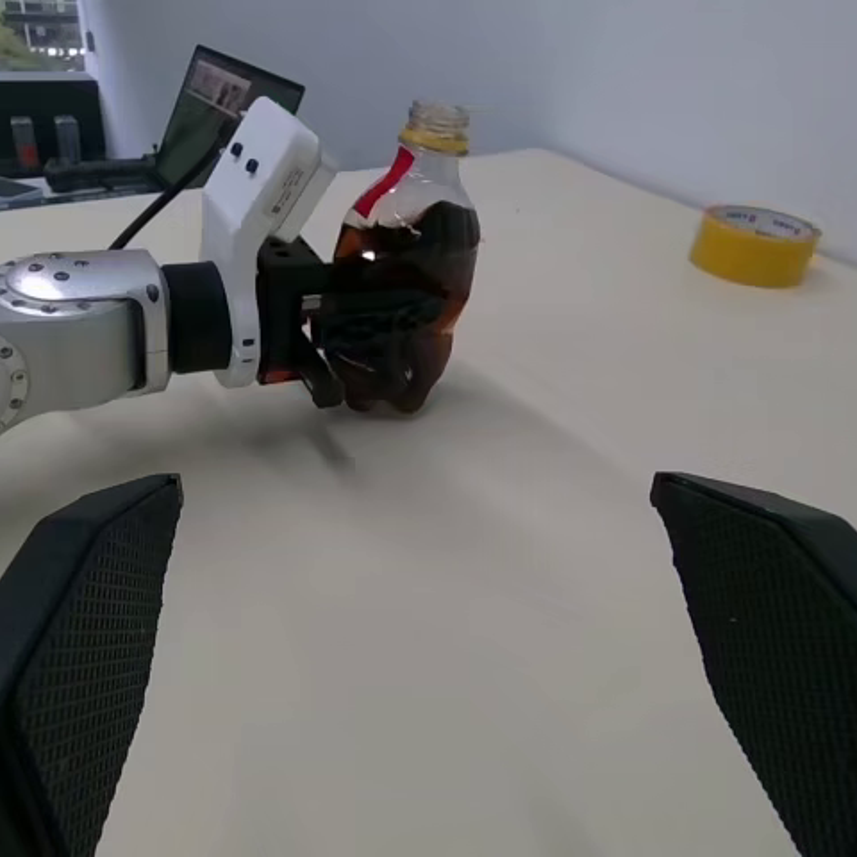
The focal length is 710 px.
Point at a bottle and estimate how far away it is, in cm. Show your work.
Location: (409, 236)
Edge pixels: (373, 406), (438, 104)
Apparent size = √((438 - 373)² + (406 - 104)²) = 309 px
Actual size ≈ 14.7 cm
Distance = focal length · actual size / apparent size = 710 · 14.7 / 309 = 33.8 cm
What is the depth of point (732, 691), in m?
0.08
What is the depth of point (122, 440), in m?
0.35
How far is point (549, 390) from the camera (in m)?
0.41
